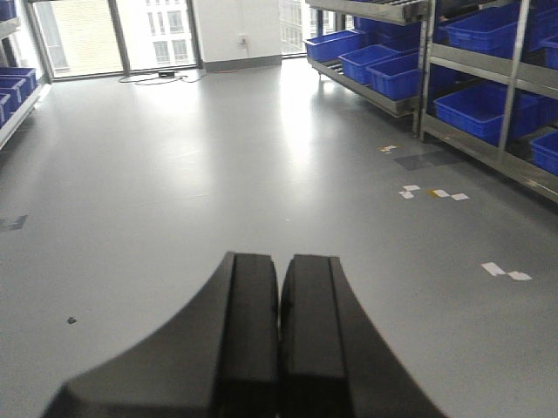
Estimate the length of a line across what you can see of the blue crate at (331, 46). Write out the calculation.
Real size ≈ 51.0 cm
Edges: (307, 53), (363, 38)
Size in pixels = √((363 − 307)² + (53 − 38)²) = 58 px
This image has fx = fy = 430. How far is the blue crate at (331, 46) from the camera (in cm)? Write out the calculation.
Distance from the camera = focal length × real size / size in pixels = 430 × 51.0 / 58 = 378.1 cm
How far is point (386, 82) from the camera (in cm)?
260.9
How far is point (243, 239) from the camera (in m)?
1.727
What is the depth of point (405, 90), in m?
2.585
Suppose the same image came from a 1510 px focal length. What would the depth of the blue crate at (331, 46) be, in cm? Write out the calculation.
Distance from the camera = focal length × real size / size in pixels = 1510 × 51.0 / 58 = 1327.8 cm
